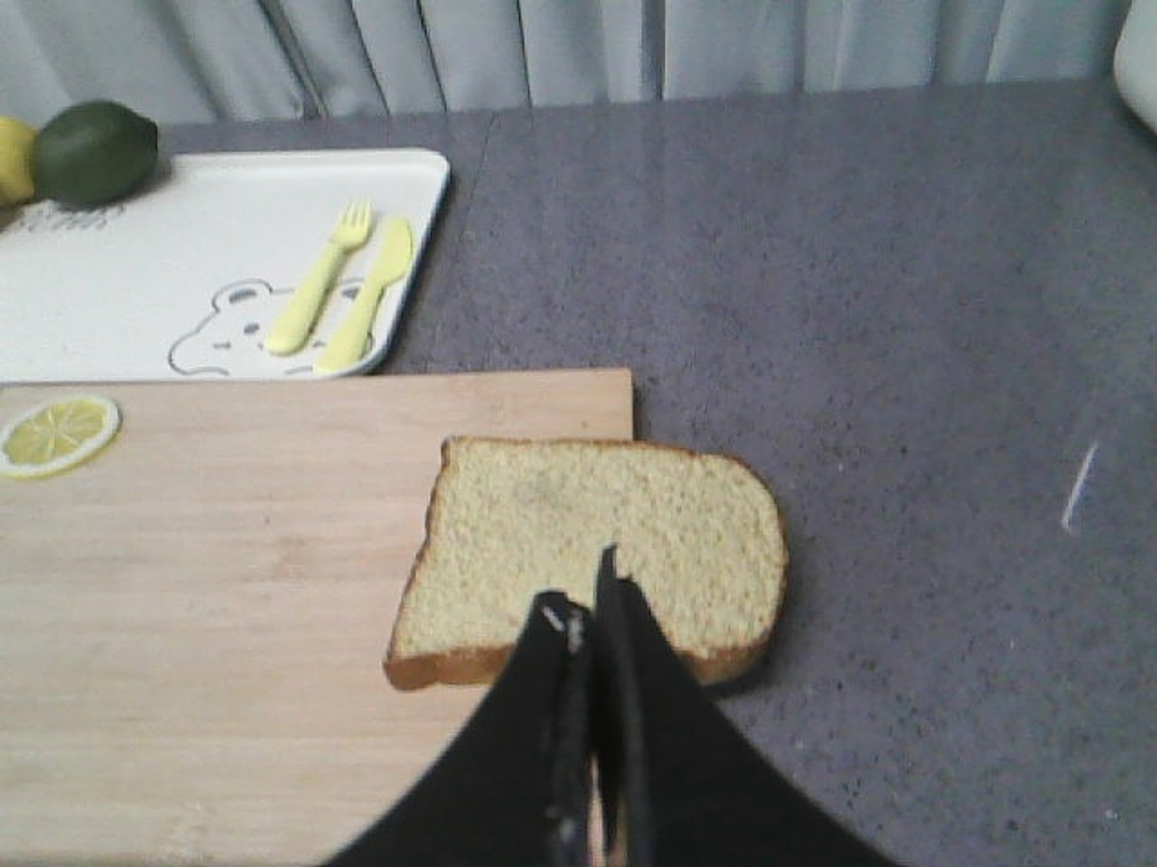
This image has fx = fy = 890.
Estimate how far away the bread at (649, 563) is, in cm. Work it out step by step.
Real span ≈ 14.0 cm
Edges: (414, 563), (785, 563)
Span in pixels = 785 - 414 = 371 px
Depth = focal length * real span / span in pixels = 890 * 14.0 / 371 = 33.6 cm
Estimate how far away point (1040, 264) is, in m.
0.516
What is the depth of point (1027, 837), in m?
0.284
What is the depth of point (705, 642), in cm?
30.7
